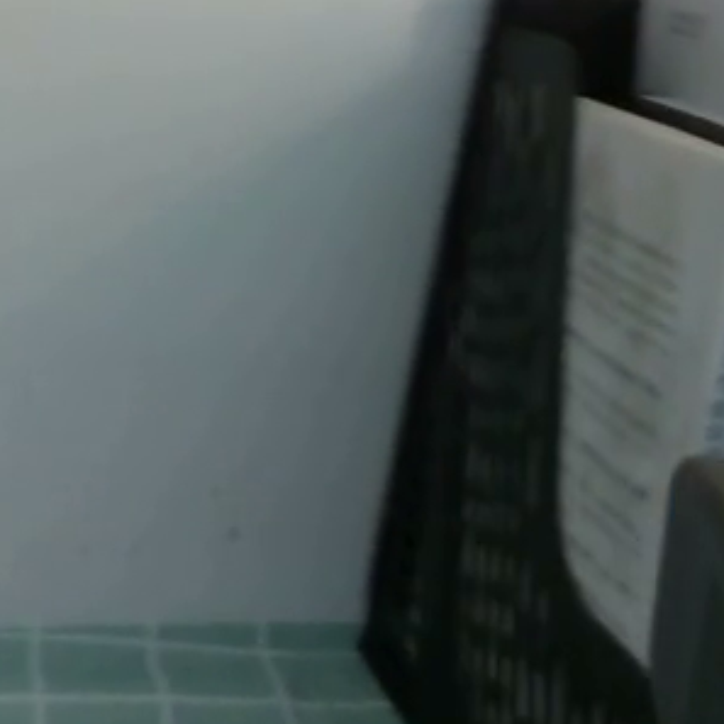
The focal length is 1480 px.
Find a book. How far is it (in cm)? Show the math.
Position in the image: (676, 213)
Endpoints: (594, 613), (684, 133)
Apparent span = √((684 − 594)² + (613 − 133)²) = 488 px
Actual span ≈ 14.8 cm
Distance = focal length × actual span / apparent span = 1480 × 14.8 / 488 = 44.9 cm
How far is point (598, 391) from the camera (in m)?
0.461
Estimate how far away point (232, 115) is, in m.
0.580
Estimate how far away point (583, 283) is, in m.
0.476
